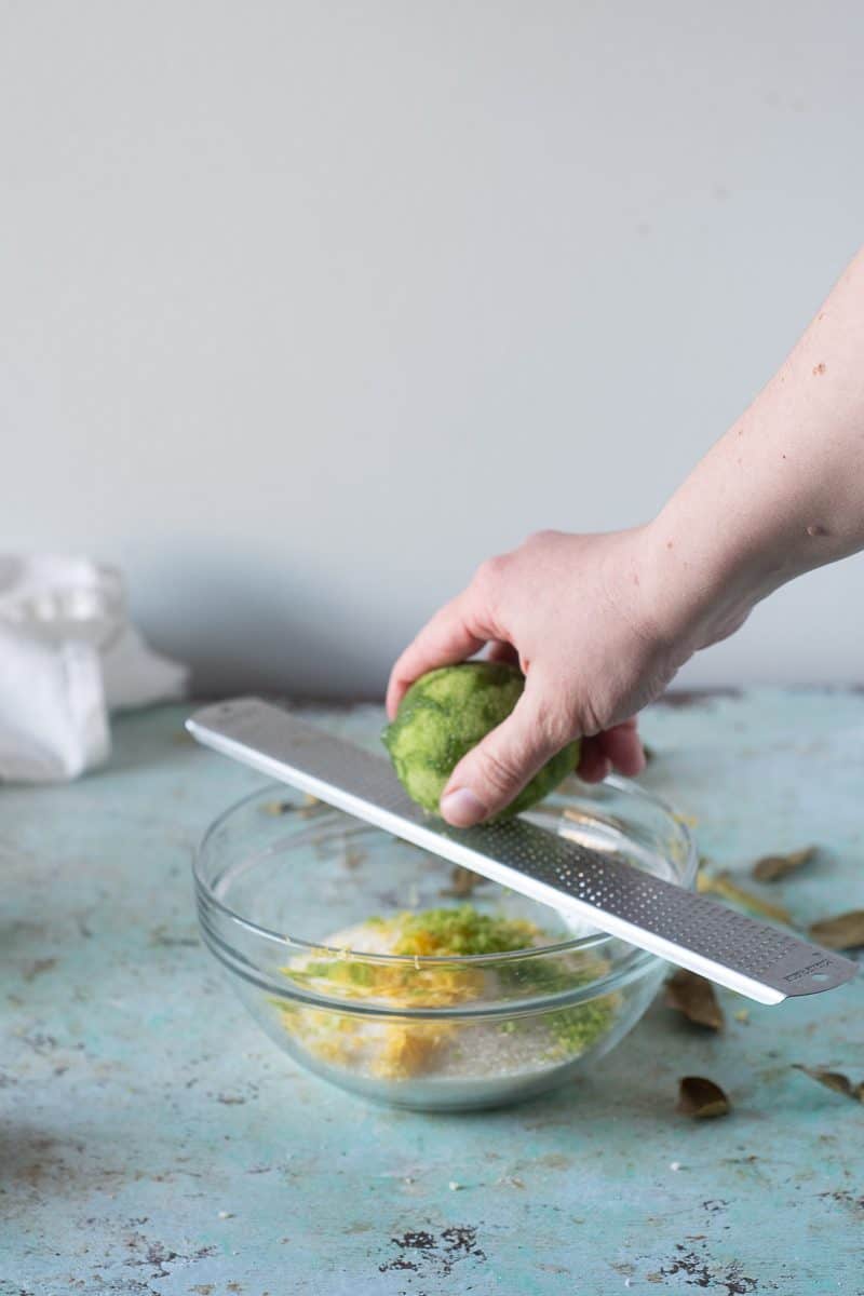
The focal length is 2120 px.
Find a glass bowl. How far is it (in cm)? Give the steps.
Location: (423, 1003)
Edge pixels: (202, 926), (661, 972)
Span in pixels = √((661 - 202)² + (972 - 926)²) = 461 px
Real span ≈ 19.0 cm
Distance = focal length × real span / span in pixels = 2120 × 19.0 / 461 = 87.4 cm
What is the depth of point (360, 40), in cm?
125.1
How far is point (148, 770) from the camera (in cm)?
125.0
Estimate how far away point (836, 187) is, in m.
1.269
